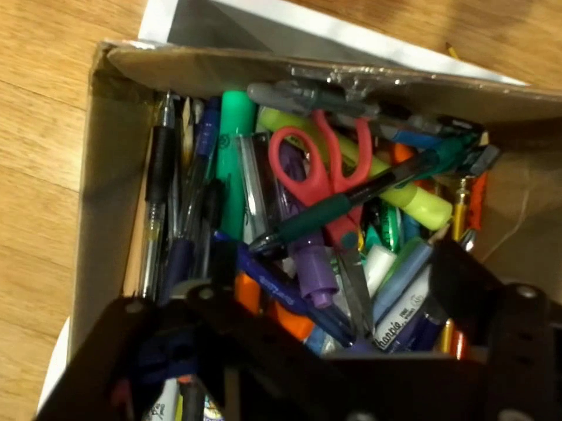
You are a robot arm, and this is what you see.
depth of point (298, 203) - 0.222 metres
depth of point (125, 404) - 0.084 metres
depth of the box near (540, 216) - 0.196 metres
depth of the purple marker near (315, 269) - 0.223 metres
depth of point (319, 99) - 0.184 metres
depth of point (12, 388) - 0.784 metres
